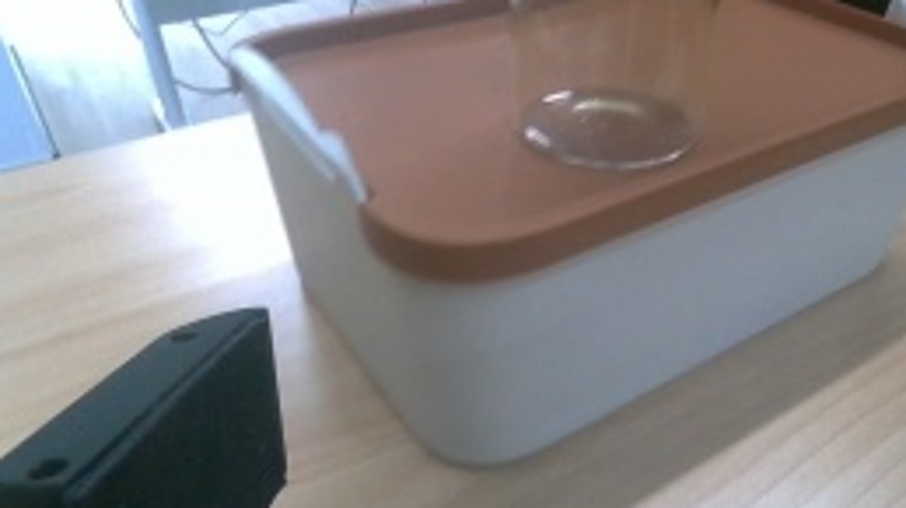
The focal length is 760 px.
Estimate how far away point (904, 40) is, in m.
0.317
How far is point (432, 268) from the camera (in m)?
0.190
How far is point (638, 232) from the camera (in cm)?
22.1
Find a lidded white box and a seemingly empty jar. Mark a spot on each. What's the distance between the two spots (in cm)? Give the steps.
Lidded white box: at (634, 296), depth ≈ 23.9 cm
Seemingly empty jar: at (617, 22), depth ≈ 21.1 cm
Offset across the image ≈ 7.6 cm
Depth offset = 23.9 - 21.1 = 2.8 cm
Straight-line distance = √(offset across the image² + depth offset²) = √(7.6² + 2.8²) = 8.1 cm
